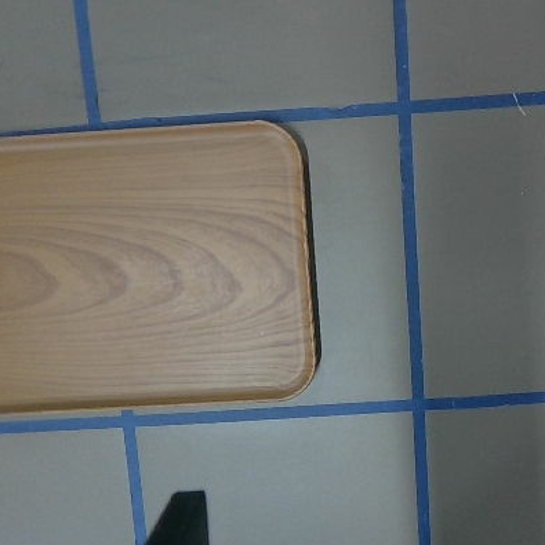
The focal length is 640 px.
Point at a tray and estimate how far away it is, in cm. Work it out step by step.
Position in the image: (113, 266)
Opposite edges: (106, 132), (123, 406)
Apparent span = sqrt((123 - 106)^2 + (406 - 132)^2) = 275 px
Real span ≈ 22.2 cm
Depth = focal length * real span / apparent span = 640 * 22.2 / 275 = 51.7 cm
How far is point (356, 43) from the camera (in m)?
0.48
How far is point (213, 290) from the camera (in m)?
0.51
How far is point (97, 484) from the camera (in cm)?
53.9
